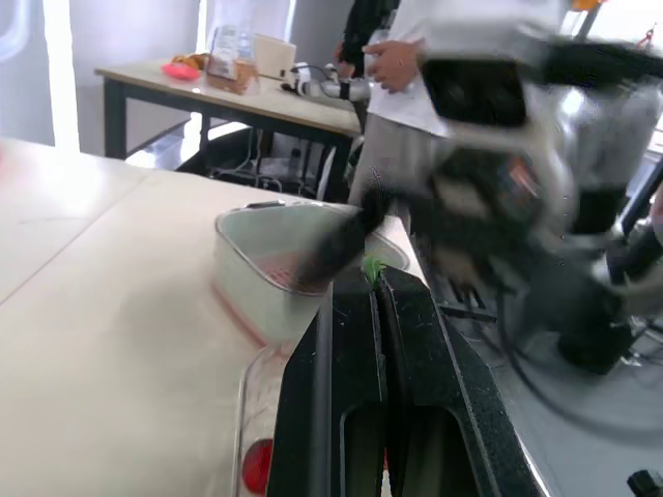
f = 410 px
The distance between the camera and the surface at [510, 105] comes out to 16 cm.
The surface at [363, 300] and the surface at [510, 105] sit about 12 cm from each other.
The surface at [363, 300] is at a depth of 8 cm.
